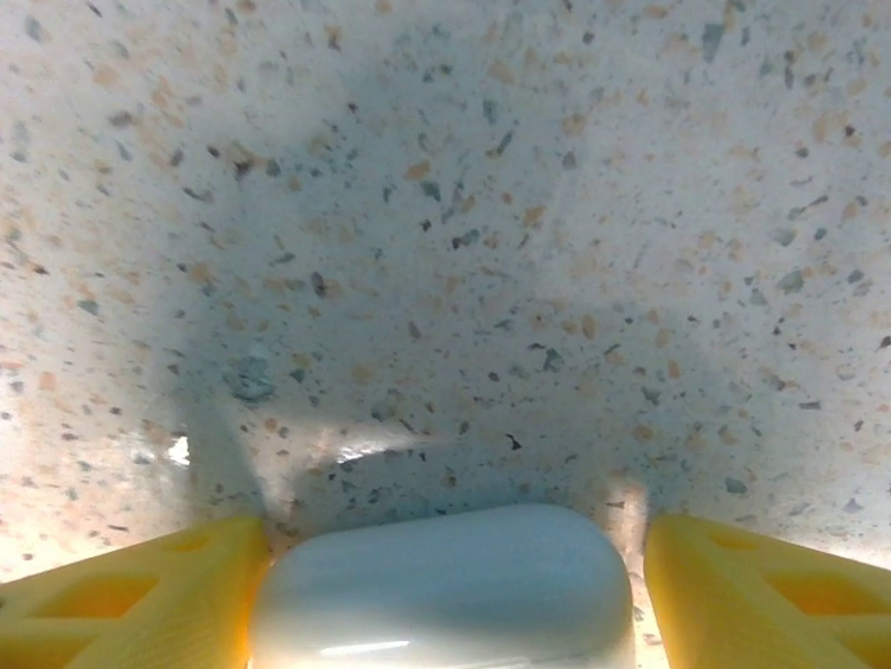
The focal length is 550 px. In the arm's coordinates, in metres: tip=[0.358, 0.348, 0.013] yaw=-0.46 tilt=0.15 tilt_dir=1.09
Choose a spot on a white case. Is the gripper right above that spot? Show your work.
White case: pixel (439, 586)
Spot straight below the gripper: (455, 542)
Offset right in the image: about -0.002 m
Offset up in the image: about 0.004 m
Image right, in the arm's axes = (cos(yaw), sin(yaw)) = (cos(-0.46), sin(-0.46)) = (0.896, -0.444)
Image up, in the arm's axes = (-sin(yaw), cos(yaw)) = (0.444, 0.896)
Move = offset right * image right + offset up * image up = -0.002 * (0.896, -0.444) + 0.004 * (0.444, 0.896) = (0.000, 0.004) m
New position = tip + move = (0.358, 0.348) + (0.000, 0.004) = (0.358, 0.352) m
Distance to move = sqrt(0.000^2 + 0.004^2) = 0.004 m
Lined up (within 0.02 m)? 0.004 < 0.02, so yes
